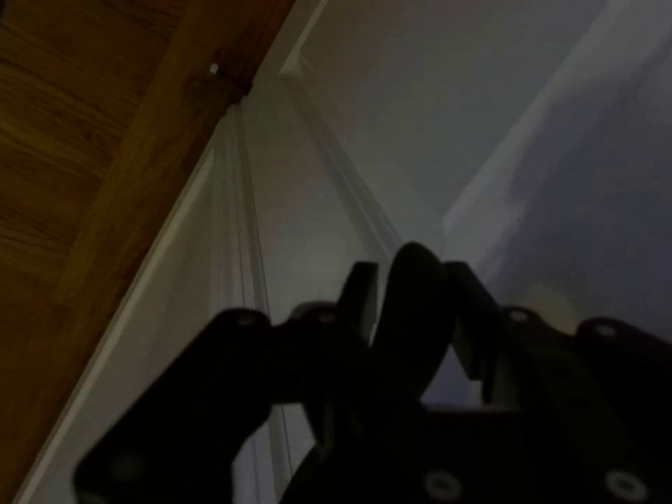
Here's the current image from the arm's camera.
Does the surface at x=372, y=240 lie beyond 20 centimetres of the camera? Yes
Report the depth value at the surface at x=183, y=94. [centimeters] Roughly 95.1 centimetres
What's the camera depth reading for the lever at x=414, y=302 in centimeters? Roughly 15.6 centimetres
Estimate the extra distance from the camera to the surface at x=39, y=295 compared with the surface at x=168, y=295. [centimeters] Roughly 32.3 centimetres
Is it the case that the surface at x=325, y=313 lies farther from the camera than the surface at x=43, y=252? No
